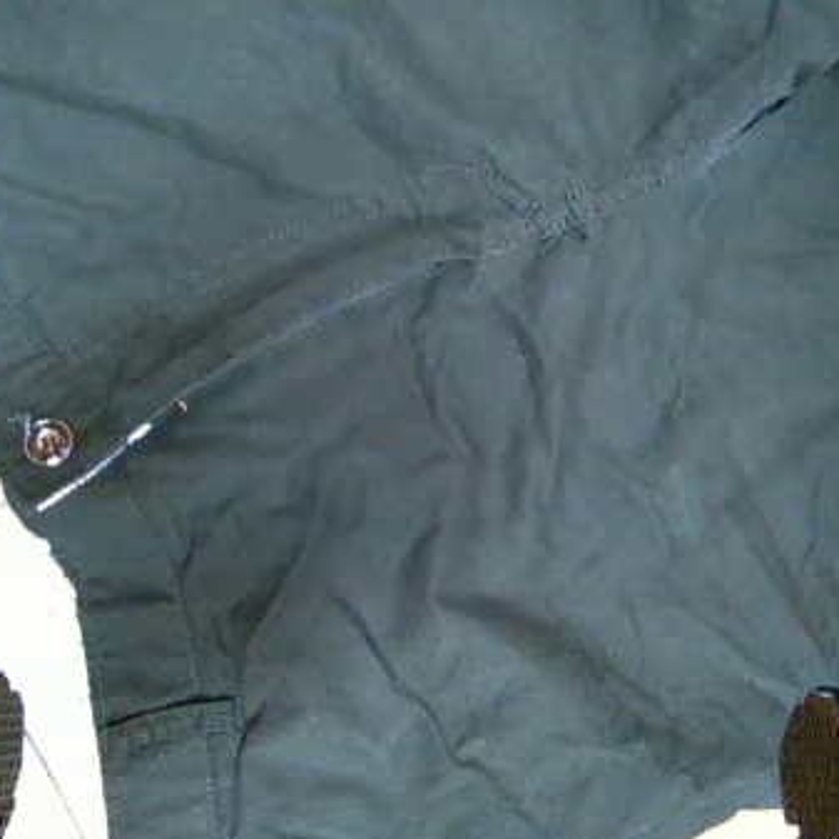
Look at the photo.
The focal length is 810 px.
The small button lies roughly 9 inches from the fingertips.
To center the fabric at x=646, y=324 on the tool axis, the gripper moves 4 inches to the right and 1 inch down.
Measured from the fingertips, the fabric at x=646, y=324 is 10 inches away.
